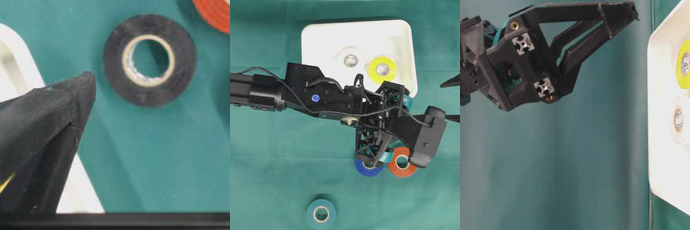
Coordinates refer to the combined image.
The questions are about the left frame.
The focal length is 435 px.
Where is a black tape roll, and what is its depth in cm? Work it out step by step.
Position in the image: (116, 62)
Edges: (103, 60), (195, 60)
Size in pixels = 195 - 103 = 92 px
Physical size ≈ 6.8 cm
Depth = focal length × physical size / size in pixels = 435 × 6.8 / 92 = 32.2 cm
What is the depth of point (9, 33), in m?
0.302
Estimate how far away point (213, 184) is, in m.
0.336
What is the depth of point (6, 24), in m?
0.346
